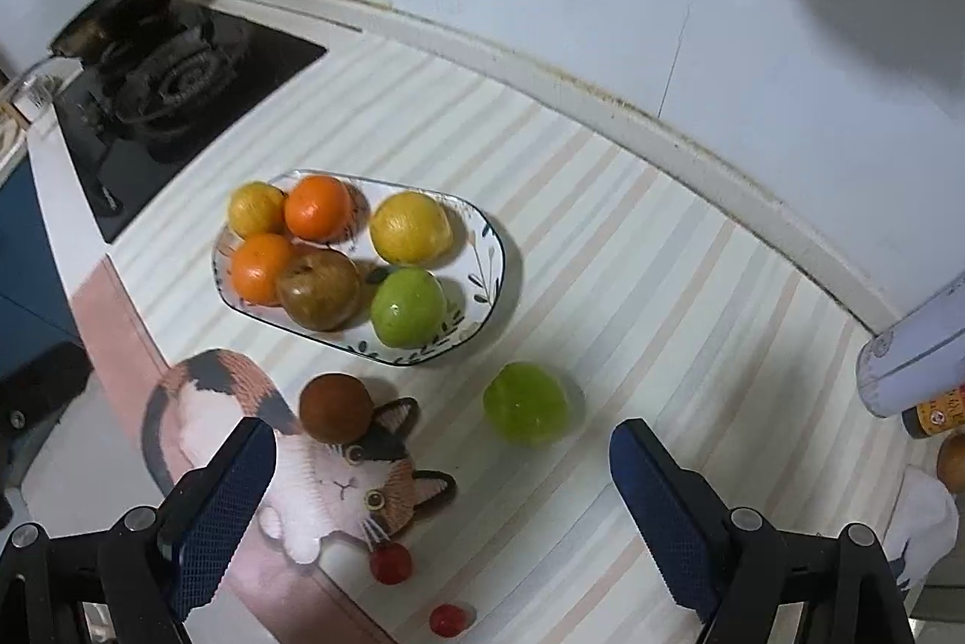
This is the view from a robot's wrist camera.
Is the width of the round green fruit located at (525,402) smaller than 3 centimetres? No
To bring the round brown fruit located at (337,407) to the round green fruit located at (525,402), is the motion to the right or to the left in the image? Right
